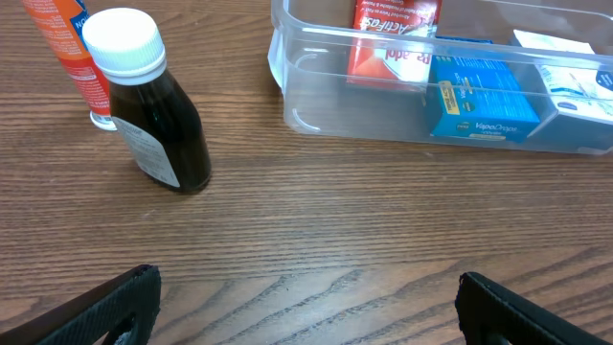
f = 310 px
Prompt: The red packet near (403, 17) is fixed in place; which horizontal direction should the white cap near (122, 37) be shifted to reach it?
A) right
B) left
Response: A

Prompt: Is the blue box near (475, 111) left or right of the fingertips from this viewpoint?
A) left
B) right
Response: B

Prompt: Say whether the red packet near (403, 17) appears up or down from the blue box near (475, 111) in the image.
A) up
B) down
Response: A

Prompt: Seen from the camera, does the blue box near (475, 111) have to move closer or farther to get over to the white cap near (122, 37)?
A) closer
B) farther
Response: A

